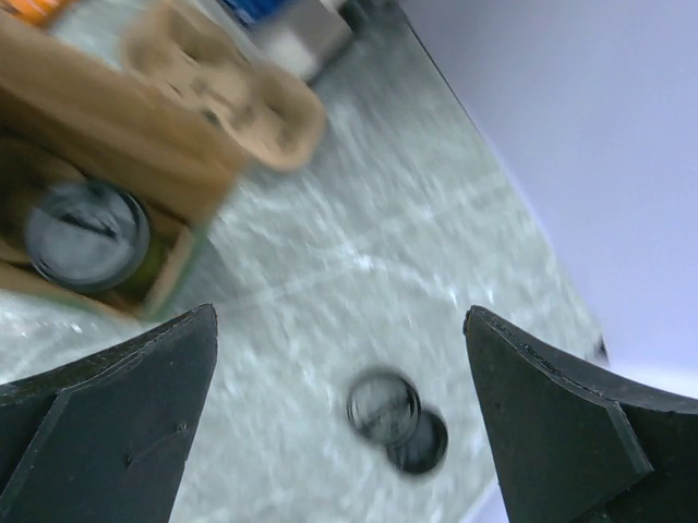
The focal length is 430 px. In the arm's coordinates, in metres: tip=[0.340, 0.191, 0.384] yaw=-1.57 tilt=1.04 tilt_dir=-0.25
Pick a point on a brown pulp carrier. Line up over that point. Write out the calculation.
Brown pulp carrier: pixel (229, 87)
Going straight down, the gripper lands at: (231, 308)
Error right in the image: about -0.016 m
Error up in the image: about 0.233 m
Image right, in the arm's axes = (cos(yaw), sin(yaw)) = (cos(-1.57), sin(-1.57)) = (0.001, -1.000)
Image up, in the arm's axes = (-sin(yaw), cos(yaw)) = (1.000, 0.001)
Move = error right * image right + error up * image up = -0.016 * (0.001, -1.000) + 0.233 * (1.000, 0.001) = (0.233, 0.016) m
New position = tip + move = (0.340, 0.191) + (0.233, 0.016) = (0.573, 0.207) m
Distance to move = sqrt(0.233^2 + 0.016^2) = 0.234 m
Lined up before moving (within 0.02 m)? 0.234 >= 0.02, so no
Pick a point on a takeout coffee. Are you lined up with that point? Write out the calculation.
Takeout coffee: pixel (87, 234)
Going straight down, the gripper lands at: (231, 308)
Error right in the image: about -0.122 m
Error up in the image: about 0.055 m
Image right, in the arm's axes = (cos(yaw), sin(yaw)) = (cos(-1.57), sin(-1.57)) = (0.001, -1.000)
Image up, in the arm's axes = (-sin(yaw), cos(yaw)) = (1.000, 0.001)
Move = error right * image right + error up * image up = -0.122 * (0.001, -1.000) + 0.055 * (1.000, 0.001) = (0.055, 0.122) m
New position = tip + move = (0.340, 0.191) + (0.055, 0.122) = (0.395, 0.313) m
Distance to move = sqrt(0.055^2 + 0.122^2) = 0.134 m
Lined up (within 0.02 m)? 0.134 >= 0.02, so no
